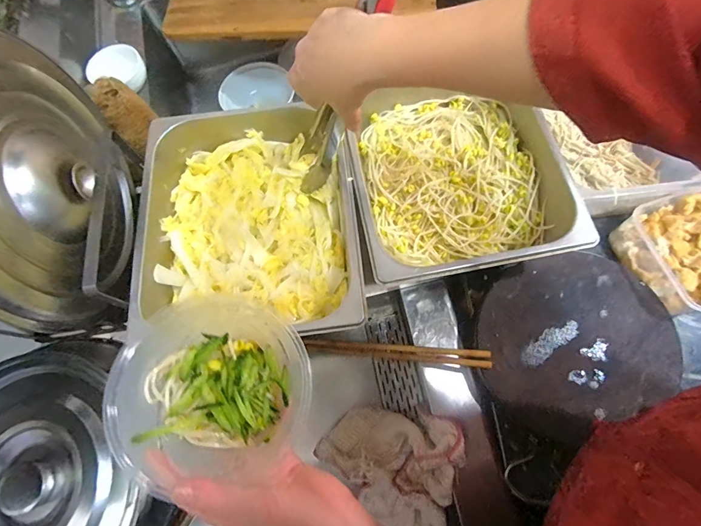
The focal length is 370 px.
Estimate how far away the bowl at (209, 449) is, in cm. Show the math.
Endpoints: (102, 400), (311, 400)
Physical size ≈ 17.8 cm
Size in pixels = 311 - 102 = 209 px
Distance = focal length · physical size / size in pixels = 370 · 17.8 / 209 = 31.5 cm
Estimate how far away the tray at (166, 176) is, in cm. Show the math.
Endpoints: (134, 242), (360, 242)
Physical size ≈ 30.4 cm
Size in pixels = 360 - 134 = 226 px
Distance = focal length · physical size / size in pixels = 370 · 30.4 / 226 = 49.8 cm
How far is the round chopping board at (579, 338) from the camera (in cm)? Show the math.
Endpoints: (476, 343), (681, 343)
Physical size ≈ 27.6 cm
Size in pixels = 681 - 476 = 205 px
Distance = focal length · physical size / size in pixels = 370 · 27.6 / 205 = 49.8 cm
